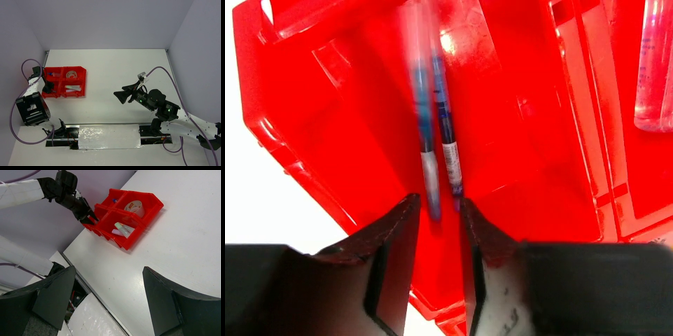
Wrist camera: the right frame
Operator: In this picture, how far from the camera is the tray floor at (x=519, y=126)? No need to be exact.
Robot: around 19 cm
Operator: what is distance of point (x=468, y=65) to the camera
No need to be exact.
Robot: around 17 cm
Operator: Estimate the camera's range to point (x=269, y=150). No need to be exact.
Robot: around 10 cm
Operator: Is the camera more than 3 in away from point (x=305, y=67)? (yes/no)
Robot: yes
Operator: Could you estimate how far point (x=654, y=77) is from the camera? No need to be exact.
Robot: around 17 cm
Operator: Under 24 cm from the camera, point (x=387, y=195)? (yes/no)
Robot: yes
